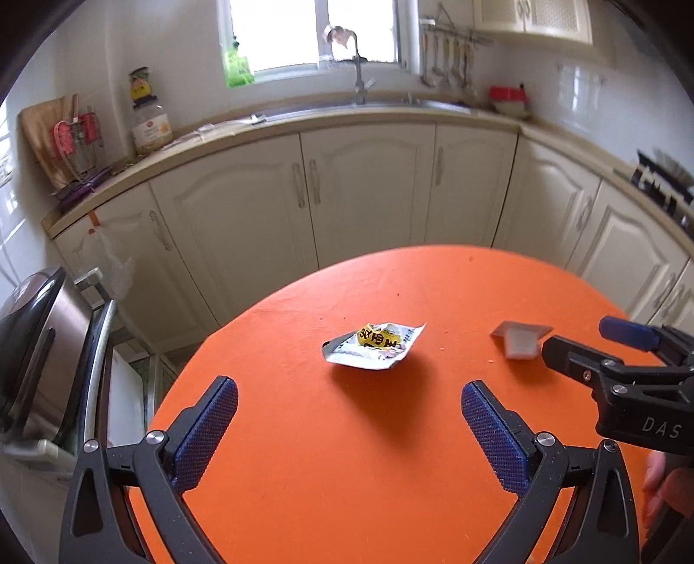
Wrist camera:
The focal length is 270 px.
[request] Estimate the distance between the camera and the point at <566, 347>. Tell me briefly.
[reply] About 18.4cm from the camera.
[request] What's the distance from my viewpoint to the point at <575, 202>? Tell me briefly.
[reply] 71.1cm, roughly.
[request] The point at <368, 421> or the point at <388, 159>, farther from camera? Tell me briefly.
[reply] My answer is the point at <388, 159>.
